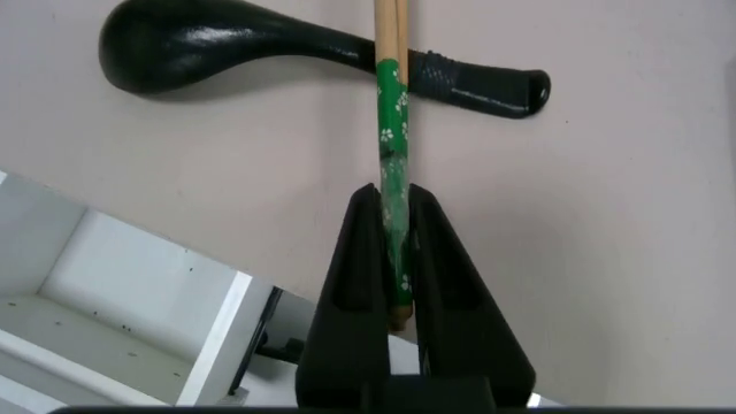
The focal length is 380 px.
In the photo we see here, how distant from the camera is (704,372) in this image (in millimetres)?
123

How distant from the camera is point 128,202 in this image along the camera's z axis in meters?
0.13

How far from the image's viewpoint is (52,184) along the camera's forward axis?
0.13 metres

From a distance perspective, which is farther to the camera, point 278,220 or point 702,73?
point 702,73

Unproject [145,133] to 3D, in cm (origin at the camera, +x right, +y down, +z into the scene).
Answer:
(-7.9, -2.6, 13.4)

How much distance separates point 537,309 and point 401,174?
6.6 cm

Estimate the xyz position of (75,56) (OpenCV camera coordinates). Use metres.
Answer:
(-0.109, -0.056, 0.139)

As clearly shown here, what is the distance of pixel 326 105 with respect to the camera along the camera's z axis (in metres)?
0.14

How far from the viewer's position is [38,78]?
0.451 ft

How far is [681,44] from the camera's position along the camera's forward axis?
152 millimetres

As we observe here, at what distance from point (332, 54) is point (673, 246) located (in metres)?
0.14

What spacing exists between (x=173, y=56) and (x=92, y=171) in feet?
0.17

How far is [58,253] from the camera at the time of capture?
51.3 cm

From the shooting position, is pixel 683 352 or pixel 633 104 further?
pixel 633 104

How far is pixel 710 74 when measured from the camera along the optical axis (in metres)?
0.15

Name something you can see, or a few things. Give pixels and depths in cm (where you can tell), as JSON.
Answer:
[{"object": "black spoon", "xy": [230, 46], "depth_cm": 12.3}, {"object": "chopsticks", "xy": [390, 104]}]

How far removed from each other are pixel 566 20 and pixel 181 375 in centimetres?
52.7
